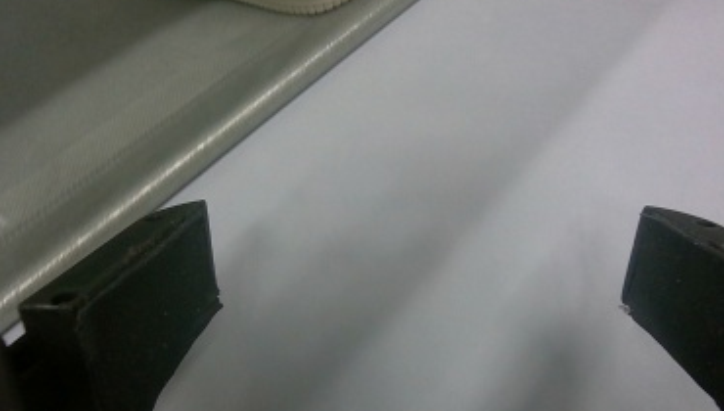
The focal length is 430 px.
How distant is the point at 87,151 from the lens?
158 millimetres

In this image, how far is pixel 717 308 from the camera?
0.220 ft

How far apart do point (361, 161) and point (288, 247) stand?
0.125 ft

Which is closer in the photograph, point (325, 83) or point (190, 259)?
point (190, 259)

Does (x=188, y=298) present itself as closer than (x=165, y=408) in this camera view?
Yes

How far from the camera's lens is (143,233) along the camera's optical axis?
0.256ft

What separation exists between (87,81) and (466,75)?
155 mm

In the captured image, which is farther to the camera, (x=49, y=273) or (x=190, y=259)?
(x=49, y=273)

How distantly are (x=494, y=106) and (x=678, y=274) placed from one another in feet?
0.295

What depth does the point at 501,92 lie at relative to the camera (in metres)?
0.153

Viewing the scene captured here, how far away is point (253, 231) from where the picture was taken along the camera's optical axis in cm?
13.6

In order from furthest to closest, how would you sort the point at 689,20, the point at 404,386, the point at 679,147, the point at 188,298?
the point at 689,20, the point at 679,147, the point at 404,386, the point at 188,298

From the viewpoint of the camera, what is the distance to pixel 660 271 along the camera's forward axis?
0.259 feet

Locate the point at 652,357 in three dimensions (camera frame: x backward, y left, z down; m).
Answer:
(-0.103, -0.073, 0.038)

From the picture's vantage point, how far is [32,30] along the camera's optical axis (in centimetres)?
20.3

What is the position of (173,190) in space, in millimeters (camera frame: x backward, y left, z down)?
(-147, 64, -5)

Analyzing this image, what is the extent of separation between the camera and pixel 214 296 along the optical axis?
9.2 centimetres

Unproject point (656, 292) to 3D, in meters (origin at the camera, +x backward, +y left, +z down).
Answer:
(-0.080, -0.058, 0.017)

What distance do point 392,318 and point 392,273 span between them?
0.013 meters

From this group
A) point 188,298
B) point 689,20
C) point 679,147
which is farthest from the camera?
point 689,20

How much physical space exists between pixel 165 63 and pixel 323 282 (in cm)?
12.1

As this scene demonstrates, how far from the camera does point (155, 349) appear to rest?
73 mm

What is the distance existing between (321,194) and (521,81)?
0.279ft
